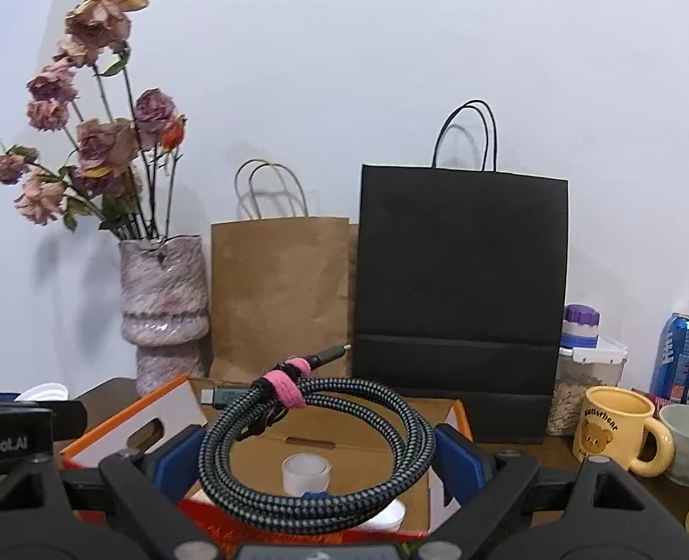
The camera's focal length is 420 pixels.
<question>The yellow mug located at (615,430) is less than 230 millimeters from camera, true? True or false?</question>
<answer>False</answer>
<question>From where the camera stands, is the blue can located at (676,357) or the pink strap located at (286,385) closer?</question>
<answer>The pink strap</answer>
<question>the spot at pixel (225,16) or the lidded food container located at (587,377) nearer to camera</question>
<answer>The lidded food container located at (587,377)</answer>
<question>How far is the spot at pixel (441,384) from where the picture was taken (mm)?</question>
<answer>Approx. 477 millimeters</answer>
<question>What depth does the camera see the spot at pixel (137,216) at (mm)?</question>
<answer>Approx. 515 millimeters</answer>
